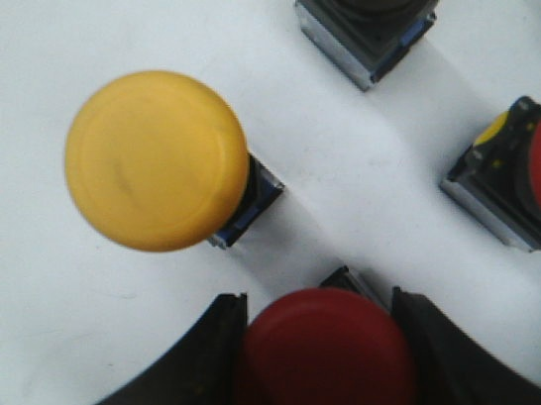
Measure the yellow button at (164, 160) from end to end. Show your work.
True span ≈ 3.8 cm
Endpoints: (65, 160), (248, 160)
Span in the image = 248 - 65 = 183 px
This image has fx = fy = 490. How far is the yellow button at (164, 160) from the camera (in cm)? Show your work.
Distance = focal length · true span / span in the image = 490 · 3.8 / 183 = 10.2 cm
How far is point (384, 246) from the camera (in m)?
0.176
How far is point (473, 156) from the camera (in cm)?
14.0
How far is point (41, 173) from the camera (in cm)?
17.9
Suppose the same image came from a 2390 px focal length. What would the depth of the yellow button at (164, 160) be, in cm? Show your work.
Distance = focal length · true span / span in the image = 2390 · 3.8 / 183 = 49.6 cm
